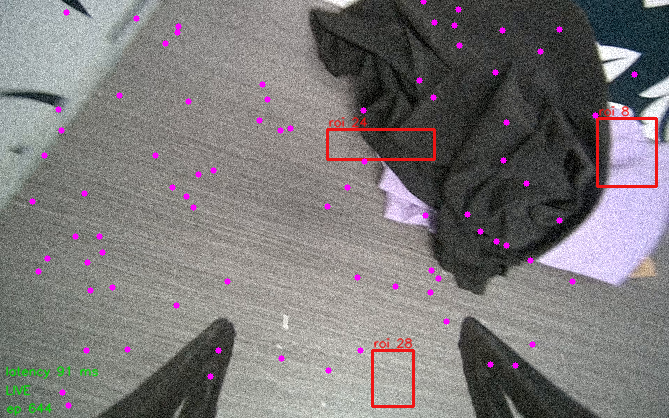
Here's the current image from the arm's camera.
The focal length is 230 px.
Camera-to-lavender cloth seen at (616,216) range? 0.267 metres
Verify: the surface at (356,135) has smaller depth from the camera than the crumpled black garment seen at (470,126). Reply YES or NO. NO
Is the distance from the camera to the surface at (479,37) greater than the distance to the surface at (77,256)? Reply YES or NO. YES
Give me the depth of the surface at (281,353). 0.194 metres
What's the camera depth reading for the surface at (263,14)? 0.305 metres
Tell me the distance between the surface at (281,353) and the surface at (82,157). 0.243 metres
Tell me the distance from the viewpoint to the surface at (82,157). 0.211 metres
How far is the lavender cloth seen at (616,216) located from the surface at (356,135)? 0.311 metres
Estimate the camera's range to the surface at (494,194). 0.201 metres
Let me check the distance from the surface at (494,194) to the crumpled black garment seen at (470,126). 0.059 metres
